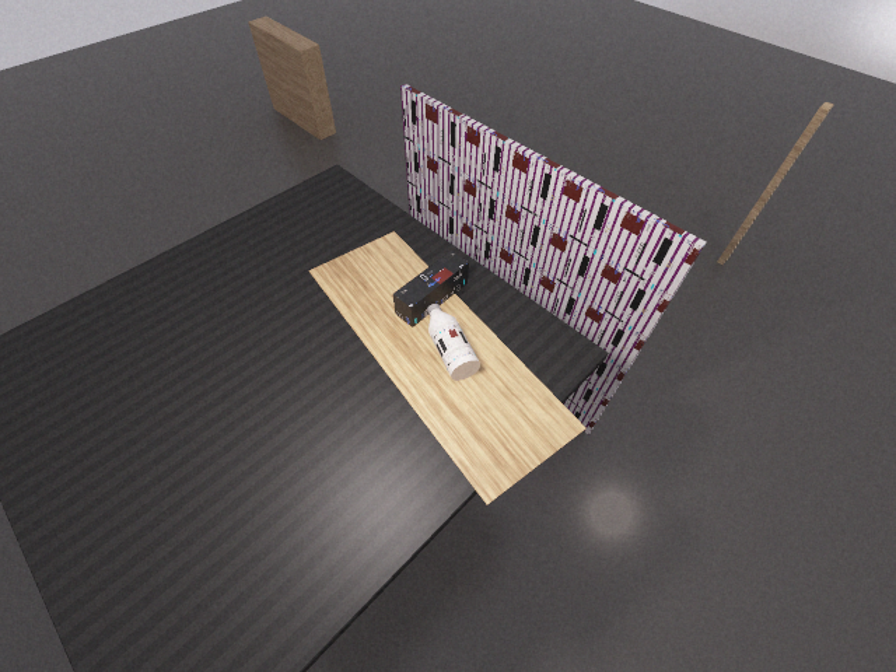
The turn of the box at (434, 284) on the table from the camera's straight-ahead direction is 42°.
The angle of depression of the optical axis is 54°.
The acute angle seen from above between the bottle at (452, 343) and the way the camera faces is 24°.
